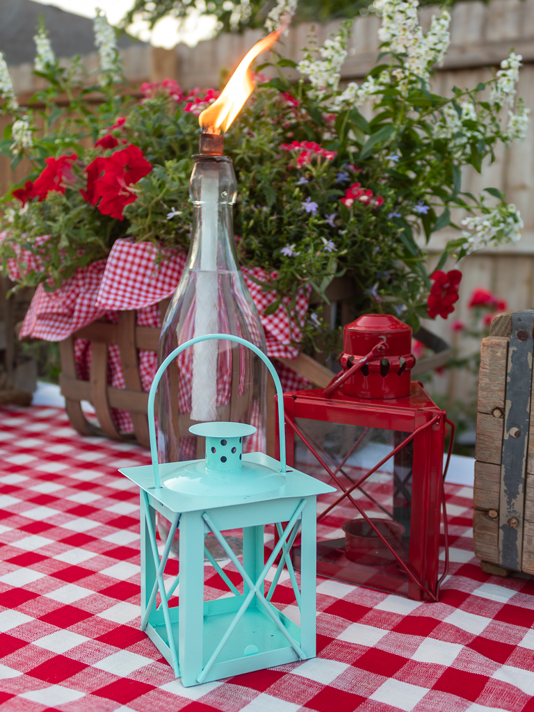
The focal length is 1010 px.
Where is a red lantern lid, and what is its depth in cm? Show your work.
Pixel: (382, 366)
Endpoints: (376, 314), (379, 398)
Apparent size = sqrt((379 - 376)**2 + (398 - 314)**2) = 84 px
True size ~ 6.2 cm
Distance = focal length * true size / apparent size = 1010 * 6.2 / 84 = 74.5 cm
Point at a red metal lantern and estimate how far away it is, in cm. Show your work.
Pixel: (374, 464)
Endpoints: (359, 318), (386, 589)
Apparent size = sqrt((386 - 359)**2 + (589 - 318)**2) = 272 px
True size ~ 19.9 cm
Distance = focal length * true size / apparent size = 1010 * 19.9 / 272 = 73.9 cm
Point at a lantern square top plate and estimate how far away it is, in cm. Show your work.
Pixel: (206, 501)
Endpoints: (125, 475), (334, 488)
Apparent size = sqrt((334 - 125)**2 + (488 - 475)**2) = 209 px
True size ~ 13.1 cm
Distance = focal length * true size / apparent size = 1010 * 13.1 / 209 = 63.3 cm
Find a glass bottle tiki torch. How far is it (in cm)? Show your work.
Pixel: (214, 301)
Endpoints: (204, 454), (264, 37)
Apparent size = sqrt((264 - 204)**2 + (454 - 37)**2) = 421 px
True size ~ 32.2 cm
Distance = focal length * true size / apparent size = 1010 * 32.2 / 421 = 77.2 cm
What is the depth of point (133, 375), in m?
0.990
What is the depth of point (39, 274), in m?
0.989
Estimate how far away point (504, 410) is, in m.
0.737
